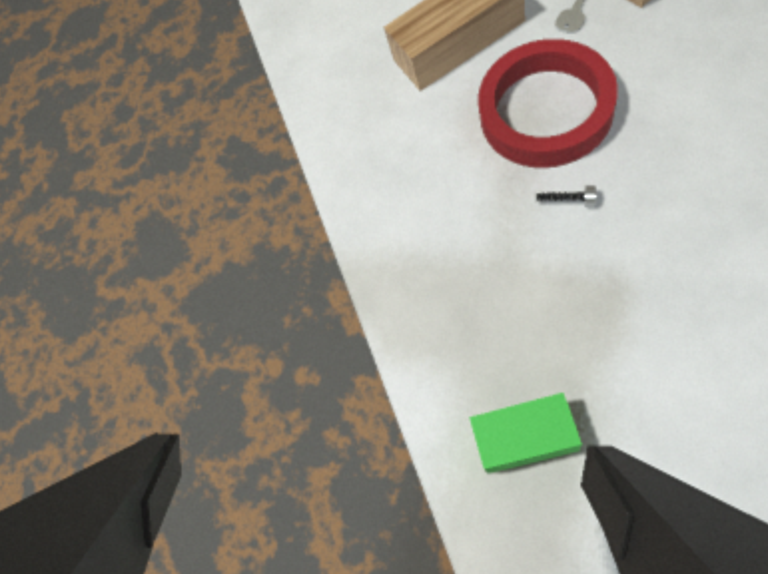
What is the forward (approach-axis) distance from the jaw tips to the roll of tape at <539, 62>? Around 15.8 in forward.
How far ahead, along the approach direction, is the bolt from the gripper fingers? Approx. 12.7 in.
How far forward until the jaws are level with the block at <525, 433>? Approx. 8.1 in.
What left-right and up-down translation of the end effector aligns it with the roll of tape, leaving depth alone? Move the gripper 5.4 in right and 3.5 in up.
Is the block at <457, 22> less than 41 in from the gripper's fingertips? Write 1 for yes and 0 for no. 1
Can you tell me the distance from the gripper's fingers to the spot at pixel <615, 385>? That's about 12.1 in.
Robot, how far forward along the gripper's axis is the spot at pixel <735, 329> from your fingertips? Close to 9.6 in.
